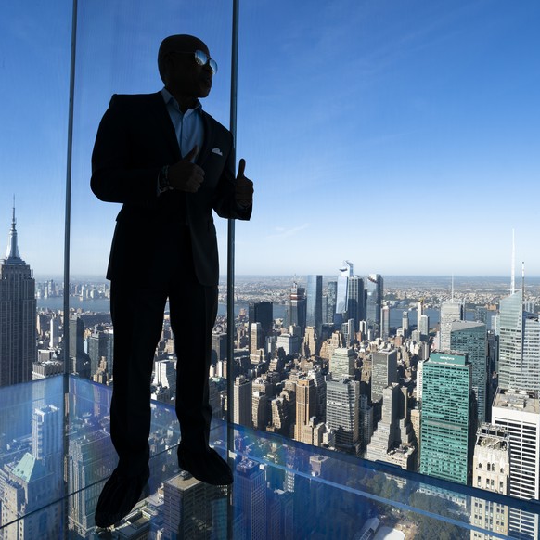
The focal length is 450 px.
the dress shoe near x=120, y=496 depth (from camera): 1.58 m
est. distance the suit jacket near x=136, y=186 to the spot at x=185, y=110: 0.41 m
distance between the man in dark suit near x=164, y=258 and the dress shoe near x=120, y=496: 0.84 m
